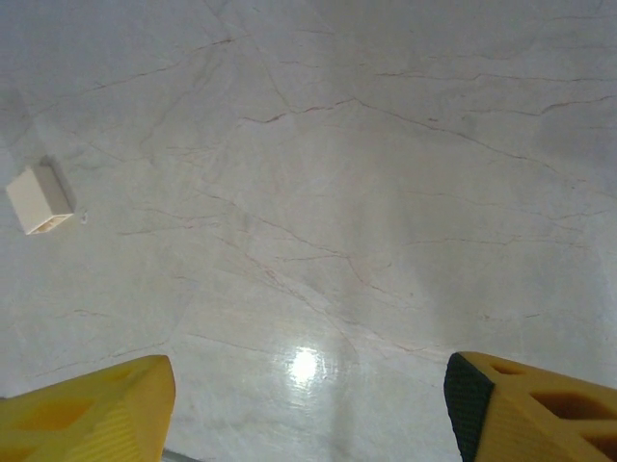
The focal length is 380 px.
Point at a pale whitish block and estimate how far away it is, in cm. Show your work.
Position in the image: (35, 192)
Endpoints: (26, 171), (51, 228)
Span in pixels = sqrt((51 - 26)**2 + (228 - 171)**2) = 62 px
True span ~ 4.3 cm
Depth = focal length * true span / span in pixels = 380 * 4.3 / 62 = 26.4 cm
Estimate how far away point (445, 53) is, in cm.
18.6
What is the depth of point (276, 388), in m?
0.241
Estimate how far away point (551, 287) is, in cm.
18.5
